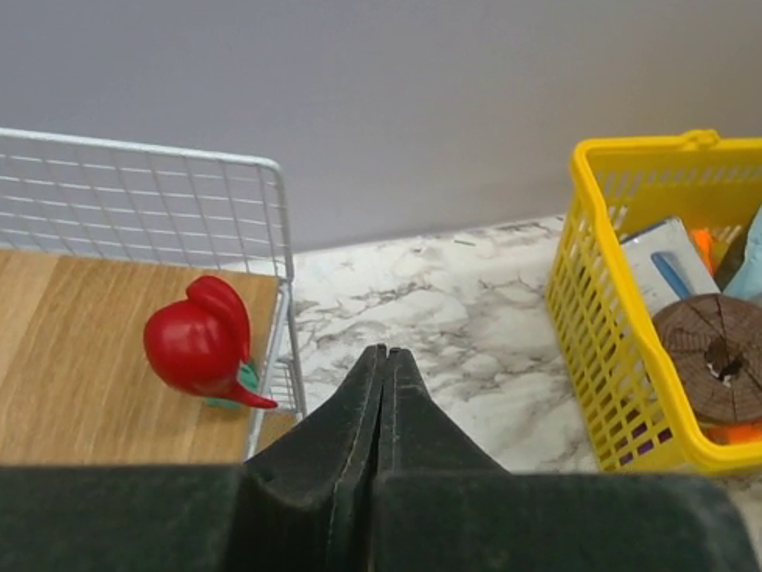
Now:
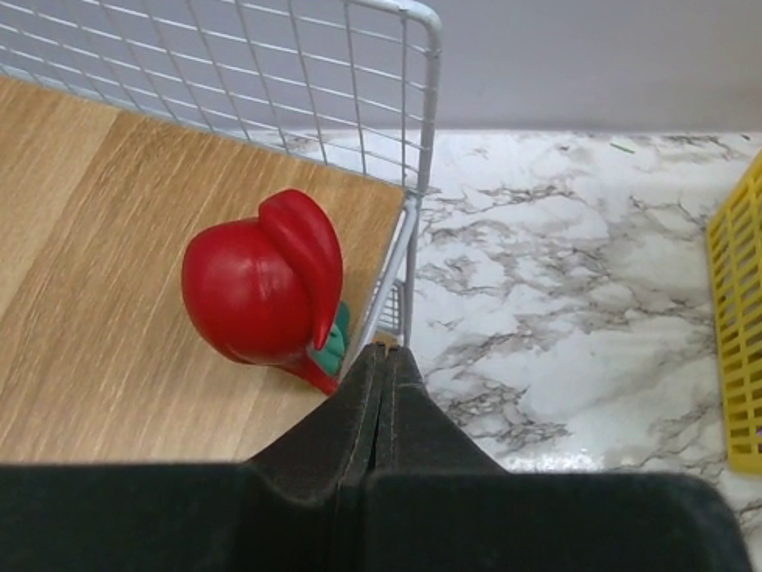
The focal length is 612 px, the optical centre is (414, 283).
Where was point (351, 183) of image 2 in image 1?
[240, 278]
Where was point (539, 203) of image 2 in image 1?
[405, 299]
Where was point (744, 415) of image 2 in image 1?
[604, 439]
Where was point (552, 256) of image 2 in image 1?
[424, 341]
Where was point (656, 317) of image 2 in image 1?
[521, 375]
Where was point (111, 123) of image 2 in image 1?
[54, 266]
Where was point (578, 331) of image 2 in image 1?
[458, 400]
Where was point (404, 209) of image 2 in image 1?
[280, 292]
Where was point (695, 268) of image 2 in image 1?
[543, 329]
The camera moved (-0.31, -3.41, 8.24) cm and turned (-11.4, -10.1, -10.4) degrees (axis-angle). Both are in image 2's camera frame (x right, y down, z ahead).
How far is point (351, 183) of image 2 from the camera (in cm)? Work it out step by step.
In image 1: (240, 278)
Lens distortion: small
Without the rotation = (240, 278) rotated by (11.4, 10.1, 10.4) degrees = (364, 135)
Disparity in y = 135 − 183 = -48 px
Pixels from centre = 135 − 283 = -148 px
Depth = (focal length × move down − pixels from centre × move ahead) / disparity = (612 × (-3.41) − (-148) × 8.24) / (-48) = (-2086.92 − (-1219.52)) / (-48) = -867.4 / (-48) = 18.1 cm
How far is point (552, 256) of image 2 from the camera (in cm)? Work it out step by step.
In image 1: (424, 341)
Lens distortion: small
Without the rotation = (424, 341) rotated by (11.4, 10.1, 10.4) degrees = (533, 230)
Disparity in y = 230 − 256 = -26 px
Pixels from centre = 230 − 283 = -53 px
Depth = (focal length × move down − pixels from centre × move ahead) / disparity = (612 × (-3.41) − (-53) × 8.24) / (-26) = (-2086.92 − (-436.72)) / (-26) = -1650.2 / (-26) = 63.5 cm
